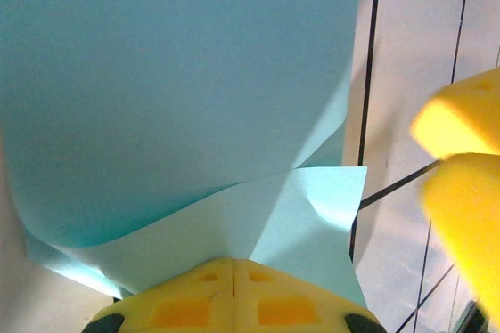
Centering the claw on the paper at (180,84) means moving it 1.0 cm left and 5.1 cm up.
